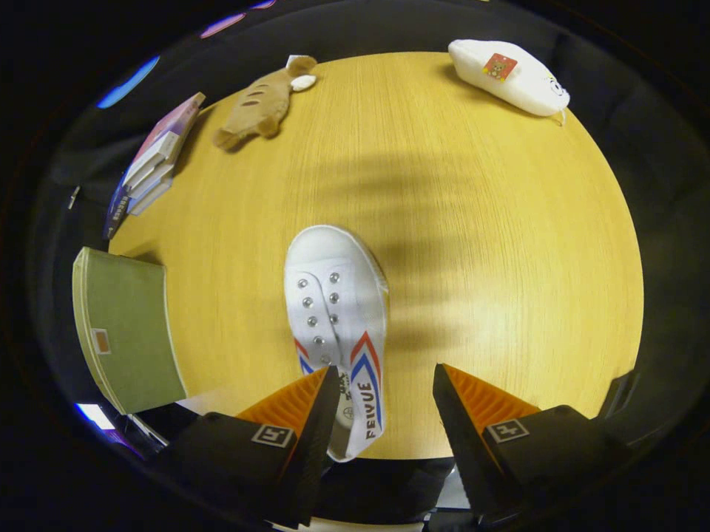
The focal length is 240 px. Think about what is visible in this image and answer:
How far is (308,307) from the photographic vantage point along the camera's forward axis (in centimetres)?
20.6

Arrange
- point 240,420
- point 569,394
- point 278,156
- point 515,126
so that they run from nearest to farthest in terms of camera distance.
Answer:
point 240,420
point 569,394
point 515,126
point 278,156

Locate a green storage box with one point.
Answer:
(129, 333)

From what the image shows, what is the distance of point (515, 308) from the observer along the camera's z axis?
0.190m

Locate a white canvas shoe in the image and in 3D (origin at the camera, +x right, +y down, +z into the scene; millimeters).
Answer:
[336,311], at (-16, 43, 199)

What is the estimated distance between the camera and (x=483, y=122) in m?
0.221

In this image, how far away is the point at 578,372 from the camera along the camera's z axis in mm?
151

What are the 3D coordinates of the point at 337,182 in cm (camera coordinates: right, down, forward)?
(-2.2, -10.9, 26.4)

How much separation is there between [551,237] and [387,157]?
20.5 centimetres

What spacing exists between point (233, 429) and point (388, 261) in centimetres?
20.4

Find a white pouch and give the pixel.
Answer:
(510,73)

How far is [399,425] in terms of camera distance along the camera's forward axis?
20.7 centimetres

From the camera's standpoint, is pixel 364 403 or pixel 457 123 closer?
pixel 364 403

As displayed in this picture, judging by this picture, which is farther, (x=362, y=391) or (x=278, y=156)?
(x=278, y=156)

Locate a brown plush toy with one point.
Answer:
(265, 103)

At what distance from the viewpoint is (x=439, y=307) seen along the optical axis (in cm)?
21.3

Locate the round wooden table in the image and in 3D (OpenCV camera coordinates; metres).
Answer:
[498, 243], at (0.137, -0.026, 0.203)

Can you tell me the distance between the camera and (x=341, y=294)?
20.0 centimetres

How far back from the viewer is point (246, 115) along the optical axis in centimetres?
27.0

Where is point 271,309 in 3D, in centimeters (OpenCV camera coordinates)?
(-9.7, 5.7, 26.6)

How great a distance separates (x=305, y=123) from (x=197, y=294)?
1.073 ft

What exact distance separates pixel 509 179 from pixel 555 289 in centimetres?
14.2
